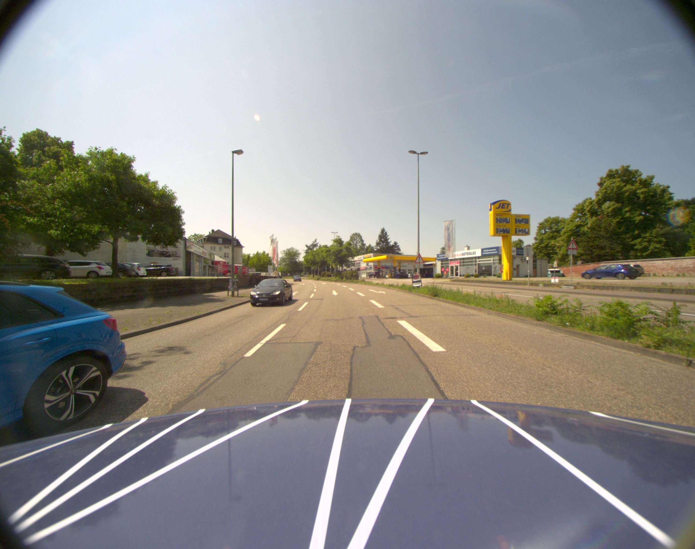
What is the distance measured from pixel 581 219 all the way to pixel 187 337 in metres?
75.3

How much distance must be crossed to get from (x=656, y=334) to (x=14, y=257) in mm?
18921

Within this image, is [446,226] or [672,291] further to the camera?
[446,226]

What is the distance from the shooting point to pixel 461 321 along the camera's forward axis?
8.12 metres

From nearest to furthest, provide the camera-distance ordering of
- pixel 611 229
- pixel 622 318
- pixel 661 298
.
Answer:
pixel 622 318, pixel 661 298, pixel 611 229

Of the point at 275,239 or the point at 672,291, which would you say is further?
the point at 275,239

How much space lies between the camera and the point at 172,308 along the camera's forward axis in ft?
38.6

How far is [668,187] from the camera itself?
3789cm

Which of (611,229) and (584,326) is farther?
(611,229)

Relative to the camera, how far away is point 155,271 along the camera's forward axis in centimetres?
2929

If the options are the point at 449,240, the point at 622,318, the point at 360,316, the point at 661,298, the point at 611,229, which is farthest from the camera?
the point at 611,229

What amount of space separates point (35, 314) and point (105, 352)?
766 millimetres

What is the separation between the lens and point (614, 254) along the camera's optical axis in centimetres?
3588

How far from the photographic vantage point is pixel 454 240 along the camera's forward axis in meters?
31.9

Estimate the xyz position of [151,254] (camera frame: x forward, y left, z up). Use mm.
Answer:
(32680, 26439, 3047)

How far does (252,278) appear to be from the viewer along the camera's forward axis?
2847 centimetres

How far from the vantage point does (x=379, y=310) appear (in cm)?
1100

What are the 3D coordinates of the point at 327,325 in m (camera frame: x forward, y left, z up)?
(7.87, 0.68, -1.56)

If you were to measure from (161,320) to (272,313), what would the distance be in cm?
395

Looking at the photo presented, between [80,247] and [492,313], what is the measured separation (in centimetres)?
3381

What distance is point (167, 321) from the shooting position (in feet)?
28.3

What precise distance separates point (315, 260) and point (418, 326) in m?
58.2

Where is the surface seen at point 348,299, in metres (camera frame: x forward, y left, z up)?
(15.70, 0.03, -1.44)
